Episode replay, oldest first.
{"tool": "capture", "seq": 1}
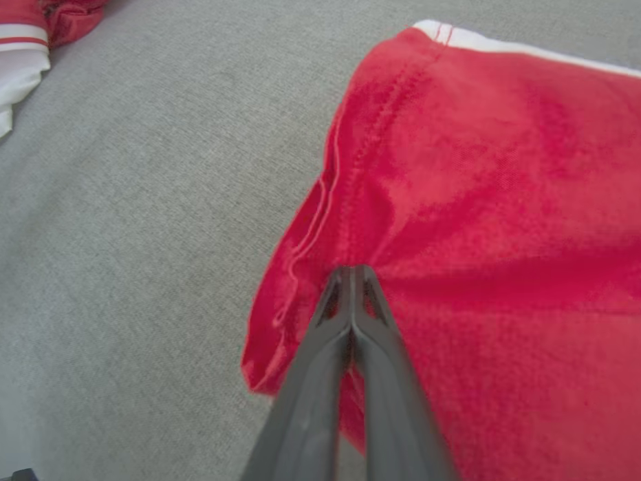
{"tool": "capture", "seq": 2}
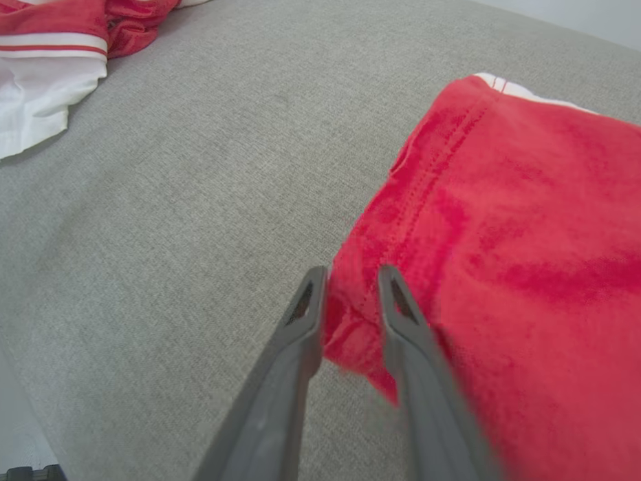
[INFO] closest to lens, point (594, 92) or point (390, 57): point (594, 92)
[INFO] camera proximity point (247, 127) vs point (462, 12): point (247, 127)
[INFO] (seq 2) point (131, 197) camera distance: 0.22 m
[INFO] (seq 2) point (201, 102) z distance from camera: 0.26 m
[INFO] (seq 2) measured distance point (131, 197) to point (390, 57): 0.20 m
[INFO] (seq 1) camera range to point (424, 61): 0.12 m
